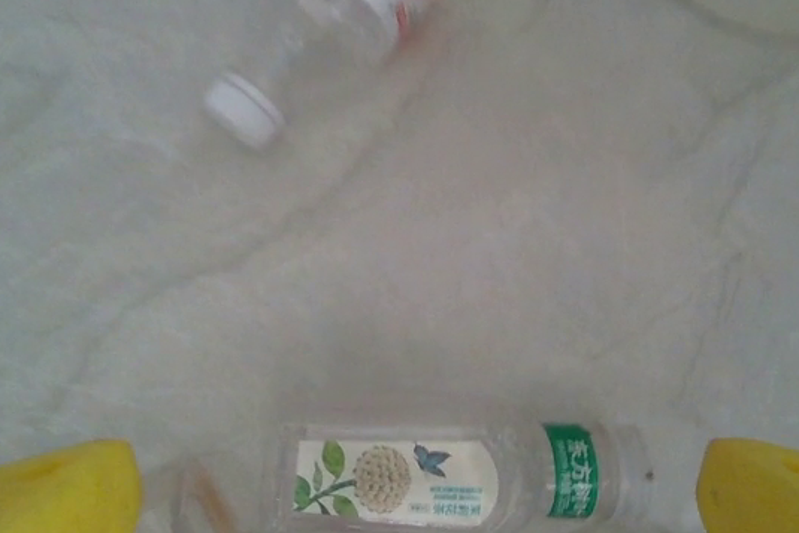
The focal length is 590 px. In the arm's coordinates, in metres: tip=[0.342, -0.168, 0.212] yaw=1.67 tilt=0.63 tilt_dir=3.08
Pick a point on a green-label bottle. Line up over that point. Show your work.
Green-label bottle: pixel (454, 478)
Where the gripper would land: (369, 389)
Error right in the picture ≈ 0.029 m
Error up in the picture ≈ -0.029 m
Picture right, in the arm's axes = (cos(yaw), sin(yaw)) = (cos(1.67), sin(1.67)) = (-0.099, 0.995)
Picture up, in the arm's axes = (-sin(yaw), cos(yaw)) = (-0.995, -0.099)
Move = error right × picture right + error up × picture up = 0.029 × (-0.099, 0.995) + (-0.029) × (-0.995, -0.099) = (0.026, 0.032) m
New position = tip + move = (0.342, -0.168) + (0.026, 0.032) = (0.368, -0.136) m
Distance to move = √(0.026² + 0.032²) = 0.041 m
Lined up before the move (within 0.02 m)? 0.041 ≥ 0.02, so no
